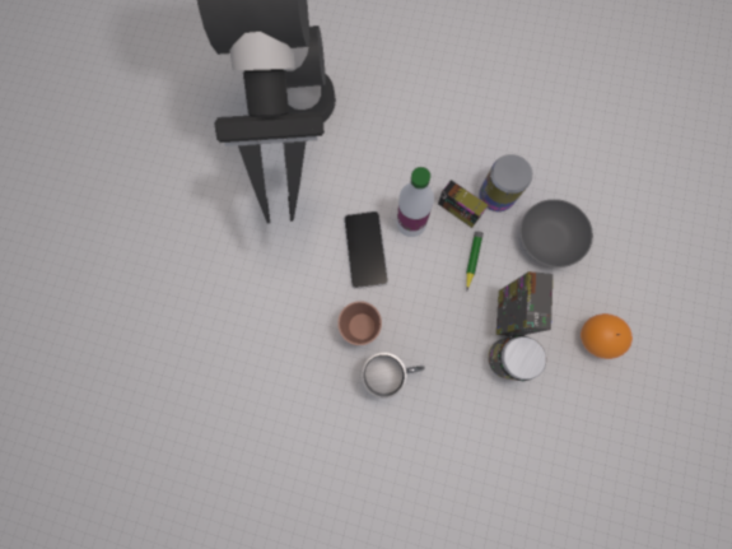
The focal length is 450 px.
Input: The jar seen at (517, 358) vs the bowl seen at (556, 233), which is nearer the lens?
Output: The jar.
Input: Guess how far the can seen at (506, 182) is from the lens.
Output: About 800 mm.
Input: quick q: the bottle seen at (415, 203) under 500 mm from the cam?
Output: No.
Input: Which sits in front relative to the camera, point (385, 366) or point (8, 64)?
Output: Point (385, 366).
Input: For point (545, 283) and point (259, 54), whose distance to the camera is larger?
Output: Point (545, 283).
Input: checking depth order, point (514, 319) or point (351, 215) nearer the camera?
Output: Point (514, 319).
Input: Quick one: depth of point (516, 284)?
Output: About 753 mm.
